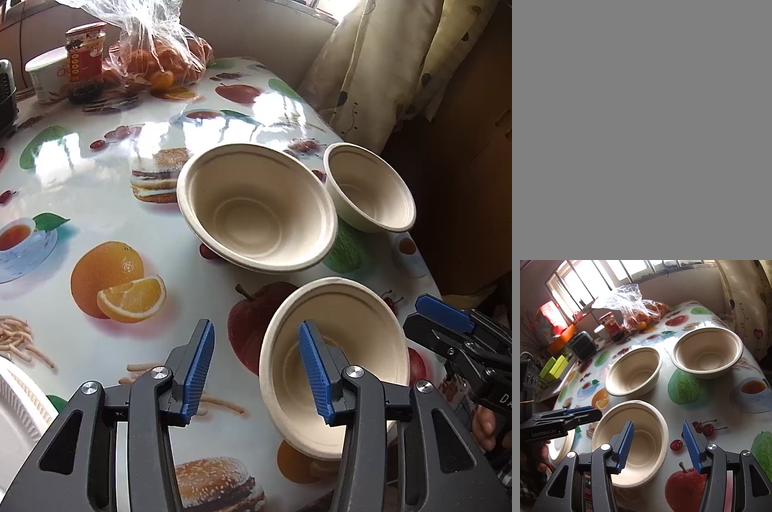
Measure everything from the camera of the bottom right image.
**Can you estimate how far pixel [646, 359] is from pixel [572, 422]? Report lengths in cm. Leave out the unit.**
20.0

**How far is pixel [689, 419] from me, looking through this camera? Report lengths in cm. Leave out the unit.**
17.5

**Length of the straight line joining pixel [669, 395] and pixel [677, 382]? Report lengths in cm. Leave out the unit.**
3.1

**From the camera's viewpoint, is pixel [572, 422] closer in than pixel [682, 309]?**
yep

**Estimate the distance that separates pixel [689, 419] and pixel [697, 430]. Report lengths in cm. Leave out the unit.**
2.4

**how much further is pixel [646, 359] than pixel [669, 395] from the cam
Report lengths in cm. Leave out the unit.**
5.1

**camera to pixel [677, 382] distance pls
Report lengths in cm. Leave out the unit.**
22.8

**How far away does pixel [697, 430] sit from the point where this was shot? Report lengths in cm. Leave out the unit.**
15.6

